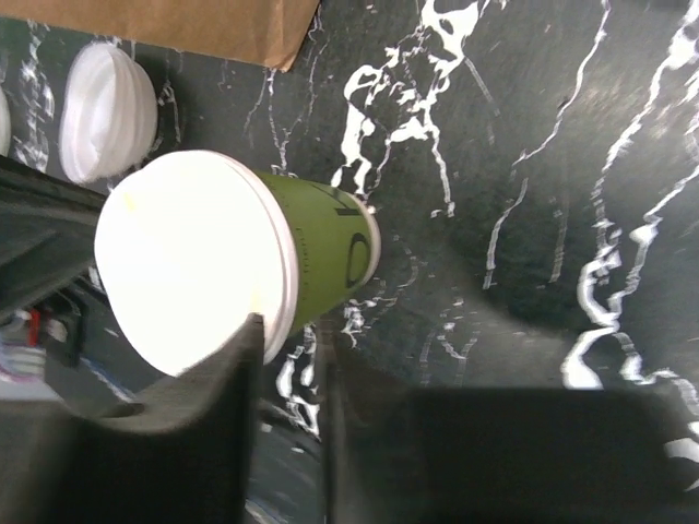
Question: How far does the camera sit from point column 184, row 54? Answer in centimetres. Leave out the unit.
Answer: 30.6

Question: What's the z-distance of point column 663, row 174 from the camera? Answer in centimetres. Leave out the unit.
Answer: 19.7

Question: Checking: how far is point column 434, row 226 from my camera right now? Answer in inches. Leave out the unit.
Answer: 9.6

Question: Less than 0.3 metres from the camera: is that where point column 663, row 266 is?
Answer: Yes.

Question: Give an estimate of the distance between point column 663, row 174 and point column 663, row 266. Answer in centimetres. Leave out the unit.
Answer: 3.7

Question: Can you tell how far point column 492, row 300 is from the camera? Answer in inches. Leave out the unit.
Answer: 9.3

